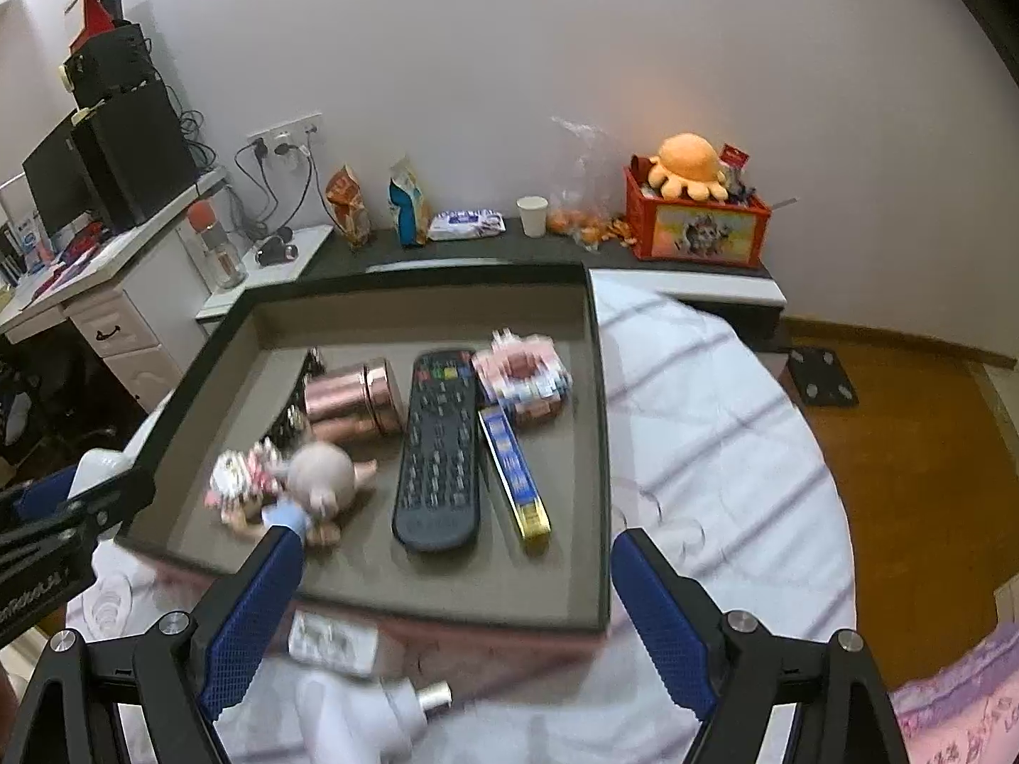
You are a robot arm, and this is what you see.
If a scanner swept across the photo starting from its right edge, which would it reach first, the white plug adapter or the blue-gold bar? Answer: The blue-gold bar
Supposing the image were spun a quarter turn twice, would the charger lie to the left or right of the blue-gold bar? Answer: Right
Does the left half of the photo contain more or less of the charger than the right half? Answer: More
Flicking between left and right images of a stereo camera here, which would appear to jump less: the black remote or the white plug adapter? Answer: The black remote
